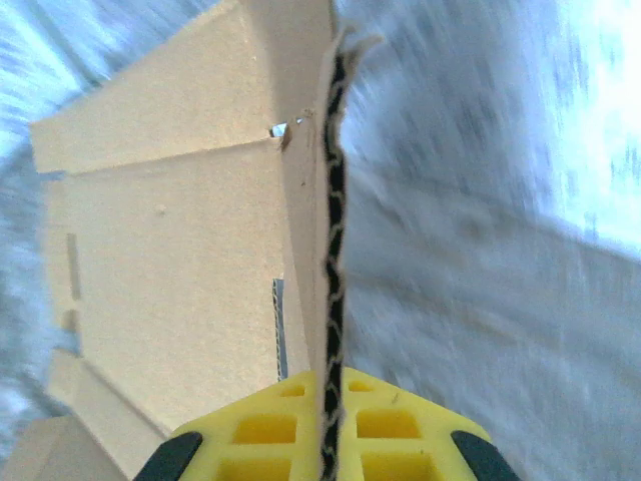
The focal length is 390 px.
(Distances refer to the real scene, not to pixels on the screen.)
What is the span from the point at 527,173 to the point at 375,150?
15.2cm

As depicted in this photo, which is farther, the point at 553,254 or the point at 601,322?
the point at 553,254

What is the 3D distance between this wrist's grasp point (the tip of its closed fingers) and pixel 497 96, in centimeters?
27.5

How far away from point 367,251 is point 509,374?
163 mm

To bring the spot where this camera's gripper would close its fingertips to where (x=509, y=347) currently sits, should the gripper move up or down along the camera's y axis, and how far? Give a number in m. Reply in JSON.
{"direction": "down", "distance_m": 0.052}

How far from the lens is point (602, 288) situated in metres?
0.328

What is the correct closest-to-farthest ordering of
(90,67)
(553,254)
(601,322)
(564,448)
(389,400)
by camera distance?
1. (389,400)
2. (564,448)
3. (601,322)
4. (553,254)
5. (90,67)

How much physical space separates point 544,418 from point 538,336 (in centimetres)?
6.3

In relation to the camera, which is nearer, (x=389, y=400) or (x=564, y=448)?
(x=389, y=400)

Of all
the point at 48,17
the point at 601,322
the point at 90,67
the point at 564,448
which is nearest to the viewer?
the point at 564,448

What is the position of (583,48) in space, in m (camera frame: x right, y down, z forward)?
(0.158, -0.116, 0.233)

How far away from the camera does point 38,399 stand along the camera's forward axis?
1.237 feet

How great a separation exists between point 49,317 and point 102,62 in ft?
1.262

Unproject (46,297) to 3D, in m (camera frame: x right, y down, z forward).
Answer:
(-0.311, 0.063, 0.437)

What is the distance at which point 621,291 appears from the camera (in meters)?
0.324

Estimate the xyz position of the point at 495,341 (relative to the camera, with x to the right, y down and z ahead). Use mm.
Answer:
(145, 84, 324)

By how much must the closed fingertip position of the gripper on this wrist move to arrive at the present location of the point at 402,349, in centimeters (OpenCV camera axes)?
(6.8, 5.8, 24.2)

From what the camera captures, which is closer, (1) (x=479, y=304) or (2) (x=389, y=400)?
(2) (x=389, y=400)

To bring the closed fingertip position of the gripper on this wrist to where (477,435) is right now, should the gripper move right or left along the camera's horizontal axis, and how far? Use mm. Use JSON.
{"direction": "right", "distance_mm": 24}

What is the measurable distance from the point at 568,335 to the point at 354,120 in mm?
273

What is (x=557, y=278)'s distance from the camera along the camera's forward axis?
0.340 m

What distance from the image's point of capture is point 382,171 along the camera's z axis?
434 mm

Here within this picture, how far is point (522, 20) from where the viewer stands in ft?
0.780

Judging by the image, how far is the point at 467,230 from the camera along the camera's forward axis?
0.379m

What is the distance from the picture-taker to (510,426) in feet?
0.959

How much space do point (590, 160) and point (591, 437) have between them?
0.666 feet

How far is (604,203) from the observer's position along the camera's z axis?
317mm
